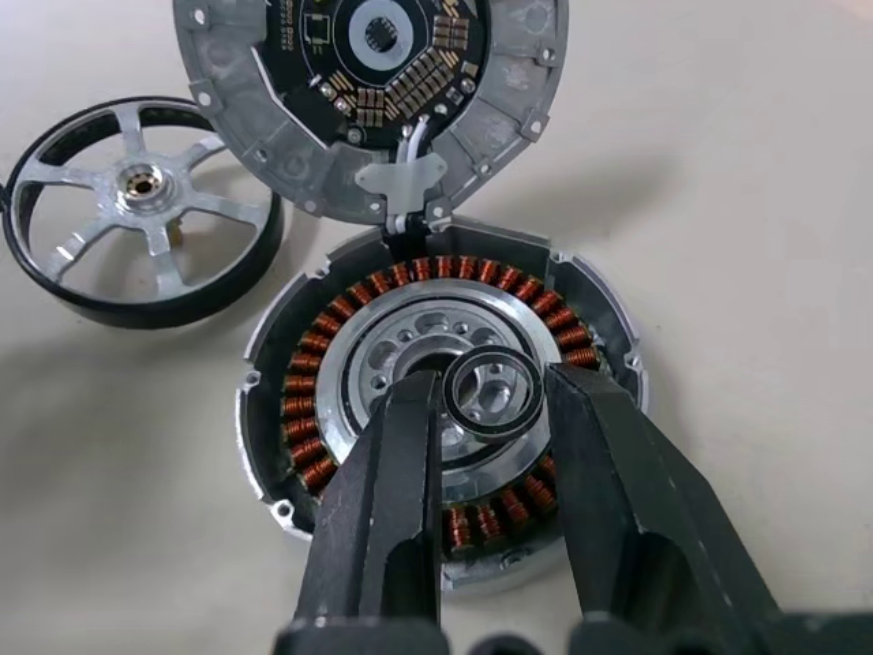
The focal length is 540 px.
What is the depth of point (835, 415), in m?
0.14
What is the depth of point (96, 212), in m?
0.20
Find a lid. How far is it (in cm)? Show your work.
Position in the image: (329, 94)
Opposite edges: (203, 111), (546, 111)
Apparent size = 546 - 203 = 343 px
Actual size ≈ 8.6 cm
Depth = focal length * actual size / apparent size = 540 * 8.6 / 343 = 13.5 cm
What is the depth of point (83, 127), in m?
0.18
